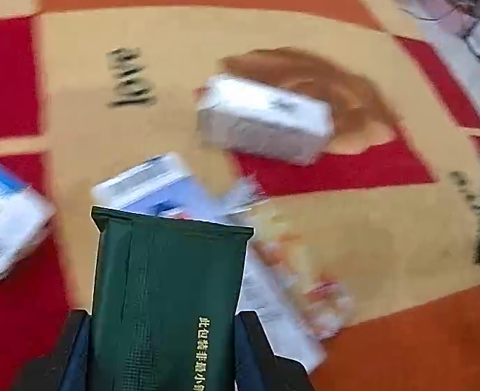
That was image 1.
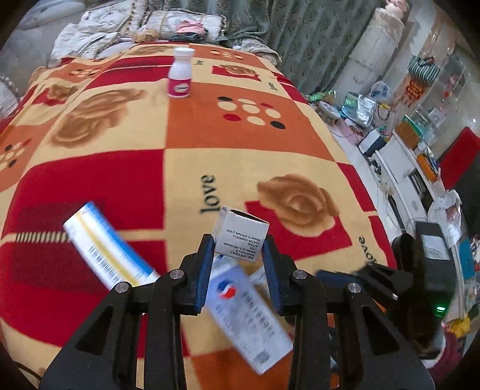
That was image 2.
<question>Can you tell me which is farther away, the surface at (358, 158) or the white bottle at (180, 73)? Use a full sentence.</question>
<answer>Between the surface at (358, 158) and the white bottle at (180, 73), the one lying at greater depth is the surface at (358, 158).</answer>
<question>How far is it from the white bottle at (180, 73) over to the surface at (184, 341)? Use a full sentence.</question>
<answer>The Euclidean distance from the white bottle at (180, 73) to the surface at (184, 341) measures 0.414 m.</answer>
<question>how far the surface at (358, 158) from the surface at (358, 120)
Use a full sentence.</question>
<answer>The surface at (358, 158) and the surface at (358, 120) are 0.505 m apart.</answer>
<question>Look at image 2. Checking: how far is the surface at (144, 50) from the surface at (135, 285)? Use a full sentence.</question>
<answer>As the crow flies, the surface at (144, 50) to the surface at (135, 285) is 0.810 m.</answer>
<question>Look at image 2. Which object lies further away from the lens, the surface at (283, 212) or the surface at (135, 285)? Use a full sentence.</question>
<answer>Comparing the surface at (283, 212) with the surface at (135, 285), the object at greater depth is the surface at (283, 212).</answer>
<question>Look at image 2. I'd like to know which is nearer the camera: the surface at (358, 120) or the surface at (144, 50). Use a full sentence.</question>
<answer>Looking at the surface at (358, 120) and the surface at (144, 50), the camera sits closer to the surface at (144, 50).</answer>
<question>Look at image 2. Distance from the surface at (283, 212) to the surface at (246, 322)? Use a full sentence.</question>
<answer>Between the surface at (246, 322) and the surface at (283, 212), the distance is 0.148 m.</answer>
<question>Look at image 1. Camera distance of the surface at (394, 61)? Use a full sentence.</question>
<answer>The camera sees the surface at (394, 61) at a depth of 0.382 m.</answer>
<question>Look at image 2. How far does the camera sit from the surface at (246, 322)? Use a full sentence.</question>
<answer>The distance between the lens and the surface at (246, 322) is 0.139 m.</answer>
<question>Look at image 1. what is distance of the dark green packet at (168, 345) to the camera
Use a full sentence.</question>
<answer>The dark green packet at (168, 345) sits 0.103 m from the camera.</answer>
